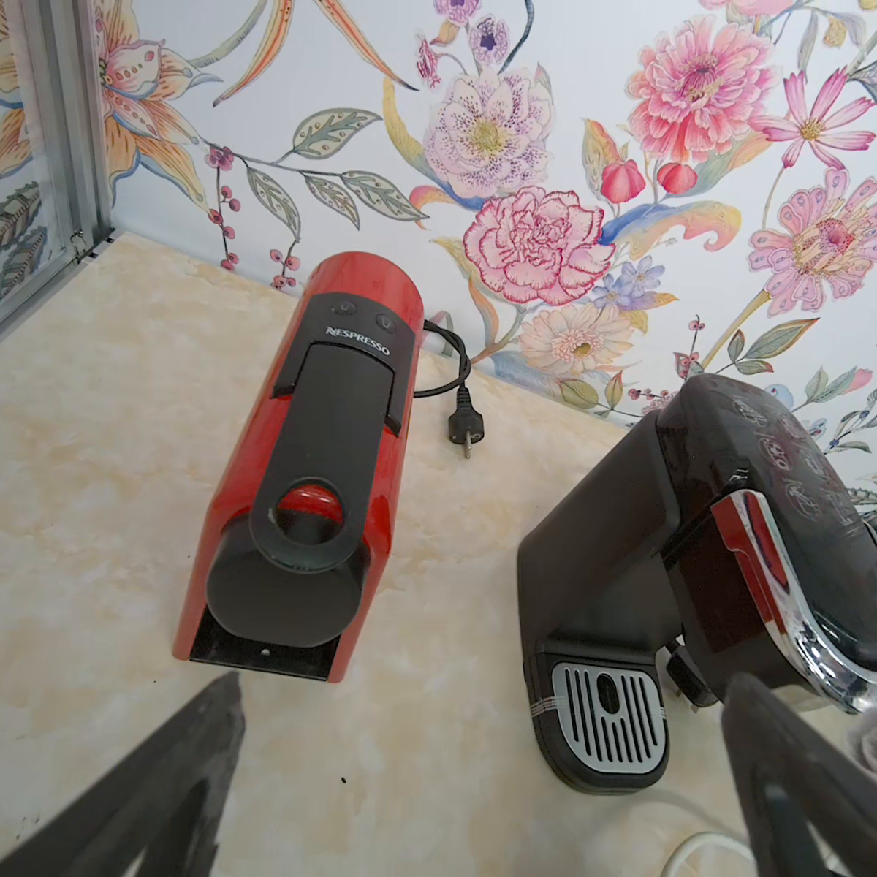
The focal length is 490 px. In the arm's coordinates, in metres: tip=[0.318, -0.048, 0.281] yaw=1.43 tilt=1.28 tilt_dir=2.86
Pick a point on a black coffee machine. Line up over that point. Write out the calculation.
Black coffee machine: pixel (709, 552)
Where the gripper would land: (280, 862)
Offset right in the image: about 0.174 m
Offset up in the image: about 0.118 m
Image right, in the arm's axes = (cos(yaw), sin(yaw)) = (cos(1.43), sin(1.43)) = (0.140, 0.990)
Image up, in the arm's axes = (-sin(yaw), cos(yaw)) = (-0.990, 0.140)
Move = offset right * image right + offset up * image up = 0.174 * (0.140, 0.990) + 0.118 * (-0.990, 0.140) = (-0.092, 0.189) m
Target = tip + move = (0.318, -0.048) + (-0.092, 0.189) = (0.226, 0.141) m
Length of the move = sqrt((-0.092)^2 + 0.189^2) = 0.210 m
Already lined up (within 0.02 m)? 0.210 >= 0.02, so no
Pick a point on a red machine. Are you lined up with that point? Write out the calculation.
Red machine: pixel (300, 519)
Where the gripper would land: (280, 862)
Offset right in the image: about -0.043 m (as if seen from straight overhead; perspective puts the point's pixel right of the landing spot)
Offset up in the image: about 0.080 m
Image right, in the arm's axes = (cos(yaw), sin(yaw)) = (cos(1.43), sin(1.43)) = (0.140, 0.990)
Image up, in the arm's axes = (-sin(yaw), cos(yaw)) = (-0.990, 0.140)
Move = offset right * image right + offset up * image up = -0.043 * (0.140, 0.990) + 0.080 * (-0.990, 0.140) = (-0.085, -0.031) m
Target = tip + move = (0.318, -0.048) + (-0.085, -0.031) = (0.233, -0.079) m
Length of the move = sqrt((-0.085)^2 + (-0.031)^2) = 0.090 m
Lined up (within 0.02 m)? 0.090 >= 0.02, so no
